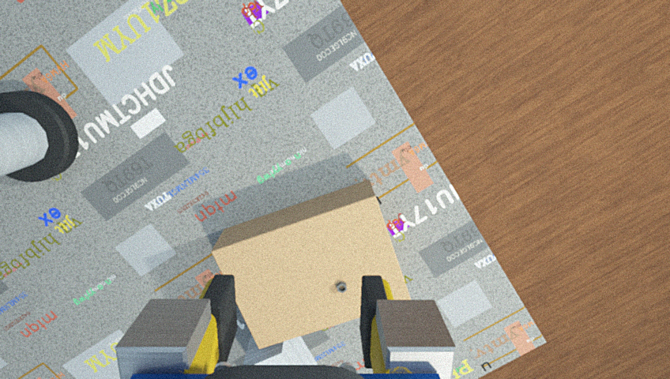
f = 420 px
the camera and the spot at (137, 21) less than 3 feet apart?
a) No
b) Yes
b

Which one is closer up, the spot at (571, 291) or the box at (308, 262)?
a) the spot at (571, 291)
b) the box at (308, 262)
b

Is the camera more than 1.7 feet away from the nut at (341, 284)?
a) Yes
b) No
b

